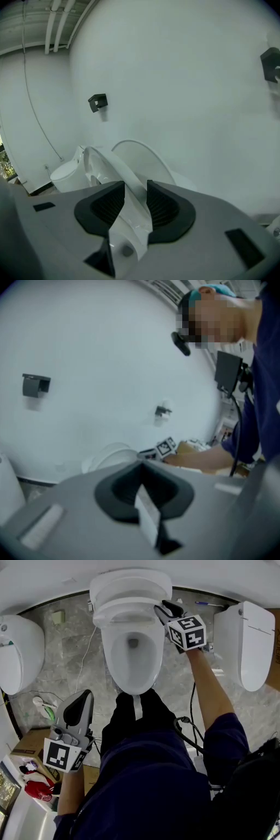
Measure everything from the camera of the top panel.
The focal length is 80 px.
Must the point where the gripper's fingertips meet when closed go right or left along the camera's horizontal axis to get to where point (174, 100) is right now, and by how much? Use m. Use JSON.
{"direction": "right", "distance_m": 0.171}

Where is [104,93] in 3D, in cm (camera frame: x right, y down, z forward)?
(-29.2, -38.3, 59.2)

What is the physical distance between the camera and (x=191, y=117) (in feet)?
1.067

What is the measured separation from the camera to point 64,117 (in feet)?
3.603

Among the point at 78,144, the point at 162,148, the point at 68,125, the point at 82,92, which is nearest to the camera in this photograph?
the point at 162,148

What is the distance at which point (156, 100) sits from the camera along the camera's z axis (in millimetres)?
391

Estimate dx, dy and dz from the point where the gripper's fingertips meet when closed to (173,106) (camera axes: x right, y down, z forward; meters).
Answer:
(0.169, -0.206, 0.248)

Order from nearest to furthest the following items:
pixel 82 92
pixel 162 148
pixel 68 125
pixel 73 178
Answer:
1. pixel 162 148
2. pixel 73 178
3. pixel 82 92
4. pixel 68 125

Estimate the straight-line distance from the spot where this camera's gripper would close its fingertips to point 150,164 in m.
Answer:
0.087

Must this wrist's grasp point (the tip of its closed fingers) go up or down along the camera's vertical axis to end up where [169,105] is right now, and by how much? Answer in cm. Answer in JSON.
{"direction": "up", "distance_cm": 21.4}

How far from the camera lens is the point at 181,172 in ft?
1.468

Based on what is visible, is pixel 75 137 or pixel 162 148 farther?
pixel 75 137

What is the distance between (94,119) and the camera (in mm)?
867

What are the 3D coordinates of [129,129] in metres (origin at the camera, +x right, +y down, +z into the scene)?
(-0.076, -0.077, 0.582)

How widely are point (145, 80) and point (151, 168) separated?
0.425 meters

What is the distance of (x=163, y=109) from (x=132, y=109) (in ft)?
0.660

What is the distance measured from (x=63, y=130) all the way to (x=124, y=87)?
55.49 inches

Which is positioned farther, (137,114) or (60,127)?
(60,127)

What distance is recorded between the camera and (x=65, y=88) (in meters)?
1.003

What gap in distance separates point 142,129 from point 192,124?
0.913 feet

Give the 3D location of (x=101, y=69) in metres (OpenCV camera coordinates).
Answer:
(-0.319, -0.596, 0.520)

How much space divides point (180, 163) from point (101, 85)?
0.828 meters

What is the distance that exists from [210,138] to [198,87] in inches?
8.57

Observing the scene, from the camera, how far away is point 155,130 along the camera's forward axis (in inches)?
18.23

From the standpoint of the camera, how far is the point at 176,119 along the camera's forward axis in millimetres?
367

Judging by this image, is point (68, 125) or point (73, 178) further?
point (68, 125)

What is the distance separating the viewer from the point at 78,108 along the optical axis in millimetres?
1105
